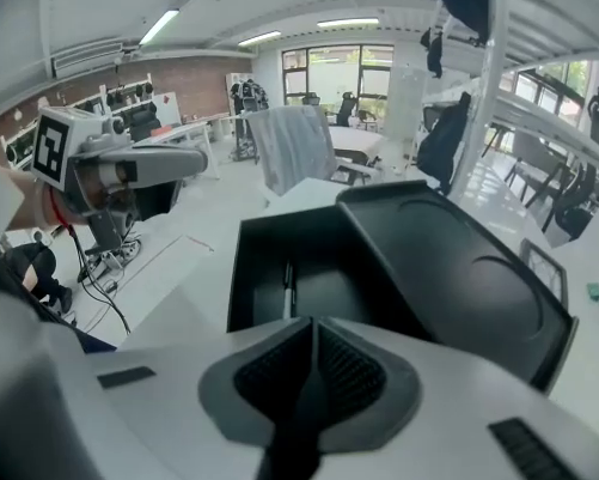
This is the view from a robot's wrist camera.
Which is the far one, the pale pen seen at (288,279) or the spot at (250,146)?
the spot at (250,146)
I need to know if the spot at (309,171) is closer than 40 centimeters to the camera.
no
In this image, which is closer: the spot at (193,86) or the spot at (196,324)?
The spot at (196,324) is nearer the lens.
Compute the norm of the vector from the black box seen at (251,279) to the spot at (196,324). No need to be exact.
Around 8 centimeters.
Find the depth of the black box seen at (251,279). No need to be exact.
Around 20 centimeters.
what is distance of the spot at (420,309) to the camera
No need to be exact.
I'd estimate 10 centimeters.
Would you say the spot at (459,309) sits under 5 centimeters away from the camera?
no
